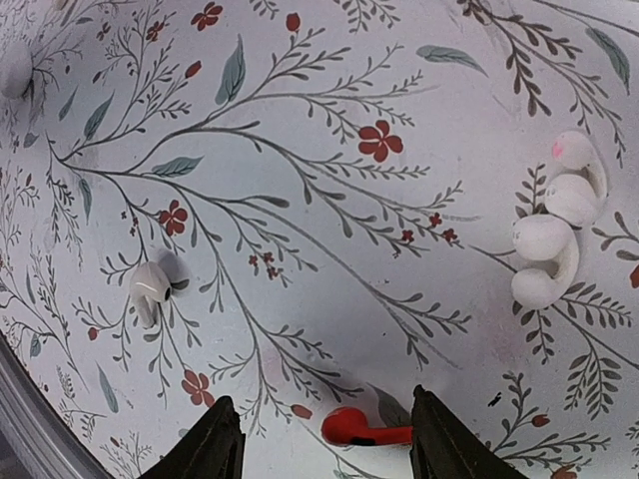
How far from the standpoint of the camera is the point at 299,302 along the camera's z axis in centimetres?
11.5

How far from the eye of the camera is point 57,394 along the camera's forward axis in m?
0.174

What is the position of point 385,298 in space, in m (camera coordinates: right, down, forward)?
(0.021, 0.020, 0.106)

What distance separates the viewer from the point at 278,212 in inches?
4.62

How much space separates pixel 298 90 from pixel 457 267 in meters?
0.082

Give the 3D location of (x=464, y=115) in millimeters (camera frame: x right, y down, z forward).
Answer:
(46, -39, 97)

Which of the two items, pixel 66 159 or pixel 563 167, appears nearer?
pixel 563 167

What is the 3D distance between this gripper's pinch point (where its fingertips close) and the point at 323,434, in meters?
0.021

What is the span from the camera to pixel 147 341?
139 millimetres

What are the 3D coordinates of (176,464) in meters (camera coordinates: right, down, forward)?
(-0.031, 0.049, 0.057)

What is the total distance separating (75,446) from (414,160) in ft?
1.017

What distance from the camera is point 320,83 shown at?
112 millimetres

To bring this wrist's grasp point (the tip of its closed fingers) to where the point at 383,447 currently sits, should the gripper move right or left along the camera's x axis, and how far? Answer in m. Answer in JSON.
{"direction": "right", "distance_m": 0.021}

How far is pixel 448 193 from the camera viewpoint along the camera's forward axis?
0.099 meters

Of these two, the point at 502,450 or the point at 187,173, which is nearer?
the point at 502,450

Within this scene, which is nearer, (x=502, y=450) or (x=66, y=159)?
(x=502, y=450)

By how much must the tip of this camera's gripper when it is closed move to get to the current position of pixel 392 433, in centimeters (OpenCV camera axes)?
(2.3, 1.3, 0.6)

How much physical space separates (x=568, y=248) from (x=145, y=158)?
0.168m

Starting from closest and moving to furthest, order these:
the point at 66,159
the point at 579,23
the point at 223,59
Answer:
the point at 579,23 < the point at 223,59 < the point at 66,159

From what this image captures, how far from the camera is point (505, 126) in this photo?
0.306 feet

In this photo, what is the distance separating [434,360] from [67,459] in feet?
0.955

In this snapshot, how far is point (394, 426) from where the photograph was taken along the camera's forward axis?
0.341ft

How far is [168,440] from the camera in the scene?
5.42 inches

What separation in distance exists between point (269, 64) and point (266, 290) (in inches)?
3.38

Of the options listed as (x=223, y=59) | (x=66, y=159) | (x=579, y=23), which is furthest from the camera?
(x=66, y=159)

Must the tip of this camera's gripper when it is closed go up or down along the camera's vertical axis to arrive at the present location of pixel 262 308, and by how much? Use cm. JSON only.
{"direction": "up", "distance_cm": 2.6}

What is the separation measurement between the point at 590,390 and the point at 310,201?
119mm
